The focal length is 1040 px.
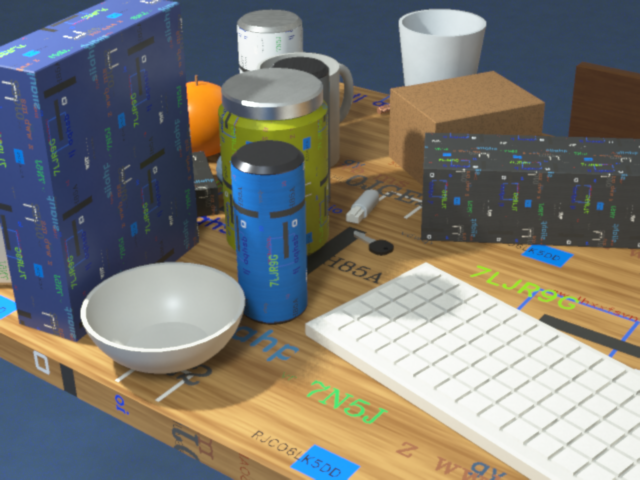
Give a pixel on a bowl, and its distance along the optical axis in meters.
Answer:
[163,315], 0.797 meters

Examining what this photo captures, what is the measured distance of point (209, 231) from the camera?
0.927 meters

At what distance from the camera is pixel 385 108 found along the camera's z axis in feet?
3.762

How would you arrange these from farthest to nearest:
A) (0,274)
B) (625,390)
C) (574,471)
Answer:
(0,274), (625,390), (574,471)

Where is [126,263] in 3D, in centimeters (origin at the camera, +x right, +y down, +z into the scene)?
(-15.1, 1.8, 81.6)

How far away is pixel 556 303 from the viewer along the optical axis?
81.9cm

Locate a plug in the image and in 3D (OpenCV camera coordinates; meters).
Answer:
(363,206), at (0.039, -0.030, 0.935)

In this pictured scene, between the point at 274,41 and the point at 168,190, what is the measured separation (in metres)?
0.261

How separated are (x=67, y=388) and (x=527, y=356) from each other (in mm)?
336

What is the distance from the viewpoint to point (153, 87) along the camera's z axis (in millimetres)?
797

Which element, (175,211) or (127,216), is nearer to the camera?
(127,216)

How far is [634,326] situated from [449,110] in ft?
0.932

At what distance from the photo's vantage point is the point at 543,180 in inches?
34.14

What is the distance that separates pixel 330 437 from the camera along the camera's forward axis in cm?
68.4

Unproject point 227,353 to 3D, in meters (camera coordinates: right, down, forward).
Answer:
(-0.068, 0.083, 0.767)

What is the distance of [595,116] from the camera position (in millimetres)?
2475

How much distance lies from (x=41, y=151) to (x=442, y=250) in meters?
0.355

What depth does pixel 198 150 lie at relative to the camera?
103.4 centimetres
